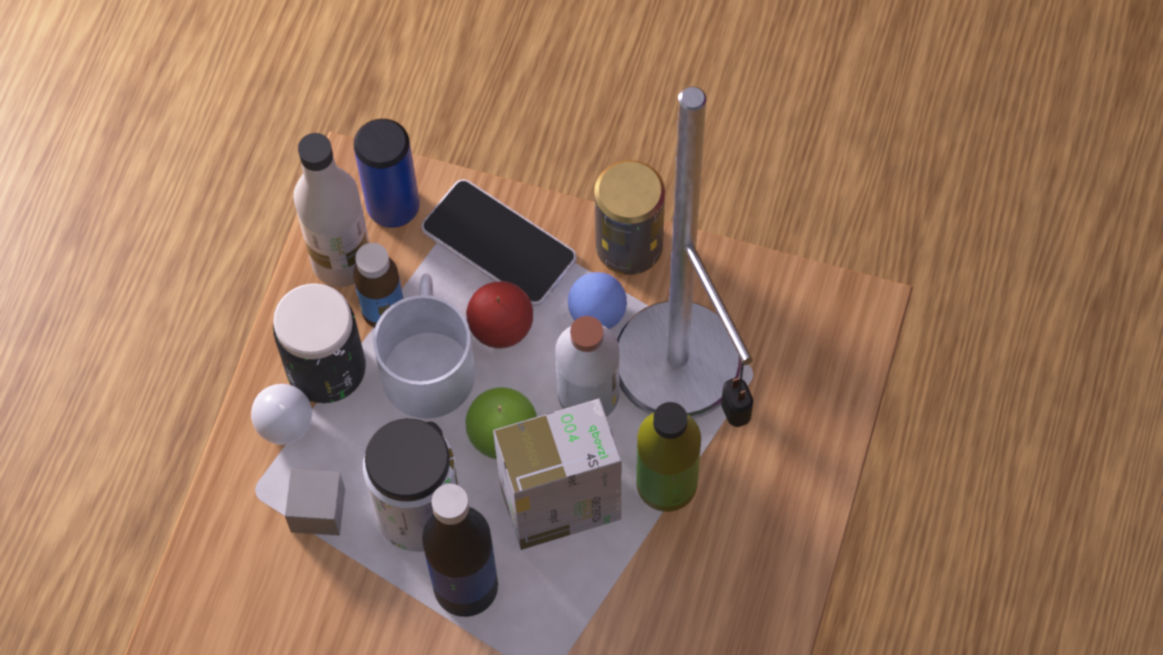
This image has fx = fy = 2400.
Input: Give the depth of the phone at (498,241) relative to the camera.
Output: 2.34 m
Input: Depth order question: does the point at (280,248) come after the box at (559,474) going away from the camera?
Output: Yes
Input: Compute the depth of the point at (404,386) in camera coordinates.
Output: 2.21 m
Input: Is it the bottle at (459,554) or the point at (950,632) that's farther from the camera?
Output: The point at (950,632)
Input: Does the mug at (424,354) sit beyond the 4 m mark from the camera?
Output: No
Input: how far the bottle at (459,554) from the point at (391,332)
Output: 0.30 m
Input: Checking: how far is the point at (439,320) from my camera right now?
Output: 2.28 m
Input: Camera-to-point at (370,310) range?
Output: 2.28 m
